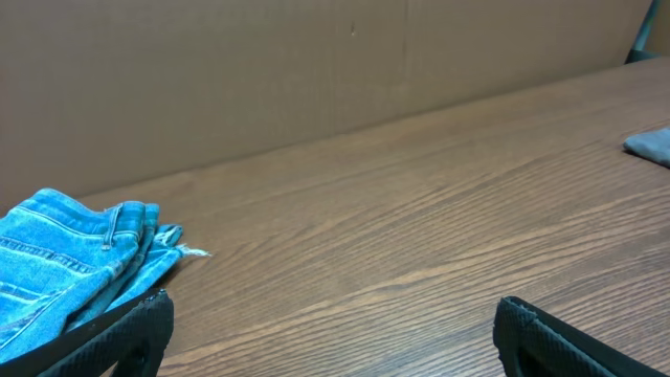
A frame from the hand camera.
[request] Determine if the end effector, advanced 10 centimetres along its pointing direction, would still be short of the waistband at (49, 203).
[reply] yep
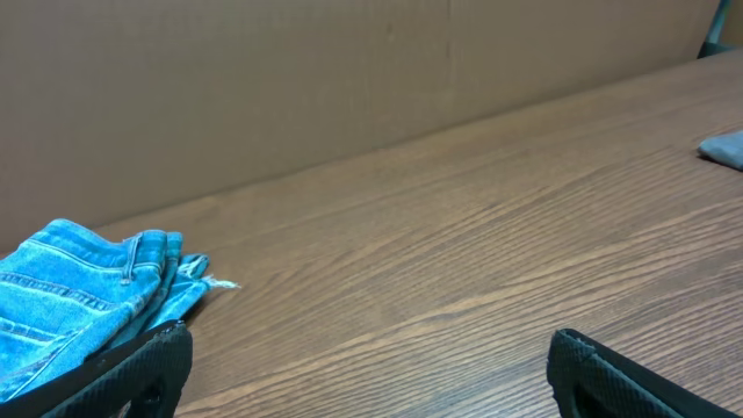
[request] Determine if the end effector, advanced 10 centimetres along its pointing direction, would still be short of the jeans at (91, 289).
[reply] yep
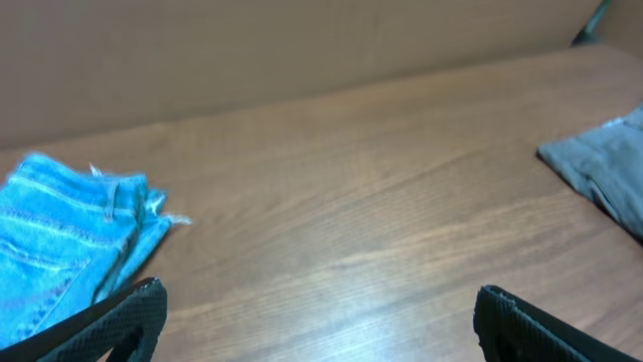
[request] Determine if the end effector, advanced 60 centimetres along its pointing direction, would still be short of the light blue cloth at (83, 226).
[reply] nope
